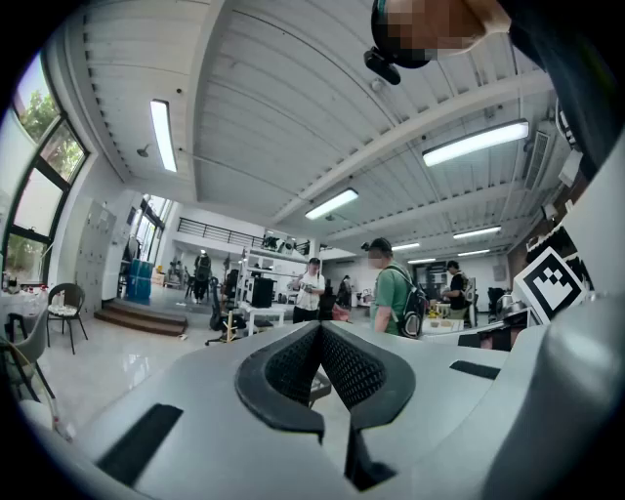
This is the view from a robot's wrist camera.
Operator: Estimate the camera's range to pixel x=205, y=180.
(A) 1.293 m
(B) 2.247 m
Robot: B
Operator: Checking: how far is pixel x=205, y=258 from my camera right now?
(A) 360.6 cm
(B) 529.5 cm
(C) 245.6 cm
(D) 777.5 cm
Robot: A
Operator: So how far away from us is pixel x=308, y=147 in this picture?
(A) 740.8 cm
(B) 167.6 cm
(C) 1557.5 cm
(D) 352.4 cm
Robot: B
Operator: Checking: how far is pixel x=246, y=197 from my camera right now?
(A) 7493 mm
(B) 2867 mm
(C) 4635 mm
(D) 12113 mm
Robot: B
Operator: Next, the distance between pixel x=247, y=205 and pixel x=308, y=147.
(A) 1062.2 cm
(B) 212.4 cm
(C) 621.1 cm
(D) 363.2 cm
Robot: B
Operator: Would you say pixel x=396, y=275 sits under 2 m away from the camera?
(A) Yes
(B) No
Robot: A
